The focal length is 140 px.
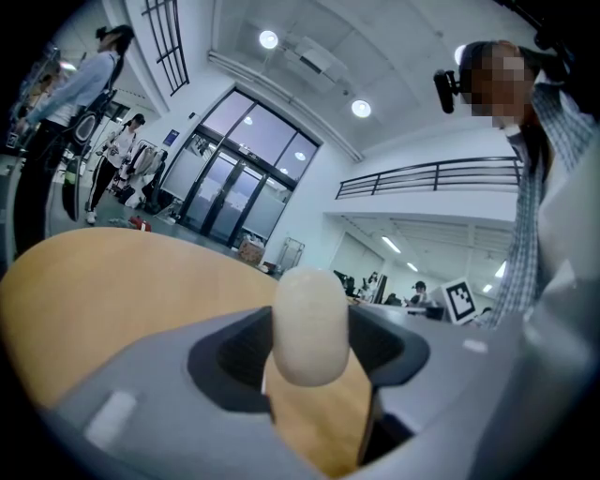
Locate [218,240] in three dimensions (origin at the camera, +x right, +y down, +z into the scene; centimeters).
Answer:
(-207.5, 5.4, 312.4)

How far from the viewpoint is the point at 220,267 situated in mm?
574

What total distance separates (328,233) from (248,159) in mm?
2963

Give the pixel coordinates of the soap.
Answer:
(308, 322)

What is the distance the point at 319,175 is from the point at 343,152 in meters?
1.26

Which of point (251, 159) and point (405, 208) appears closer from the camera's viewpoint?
point (405, 208)

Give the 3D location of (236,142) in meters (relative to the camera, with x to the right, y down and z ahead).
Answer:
(-1.663, -2.374, 2.885)

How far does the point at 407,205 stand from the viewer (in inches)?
85.26

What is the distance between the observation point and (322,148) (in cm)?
361.3

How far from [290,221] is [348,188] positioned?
1.84m

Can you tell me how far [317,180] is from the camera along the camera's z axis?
146.64 inches

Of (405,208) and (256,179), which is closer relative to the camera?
(405,208)

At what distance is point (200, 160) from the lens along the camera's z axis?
2620 millimetres

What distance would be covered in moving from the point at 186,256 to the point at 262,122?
412.8 cm

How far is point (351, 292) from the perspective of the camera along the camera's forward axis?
15.674ft

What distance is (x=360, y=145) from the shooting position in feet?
12.36

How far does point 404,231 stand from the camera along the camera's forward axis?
9.743 ft

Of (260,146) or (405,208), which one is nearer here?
(405,208)
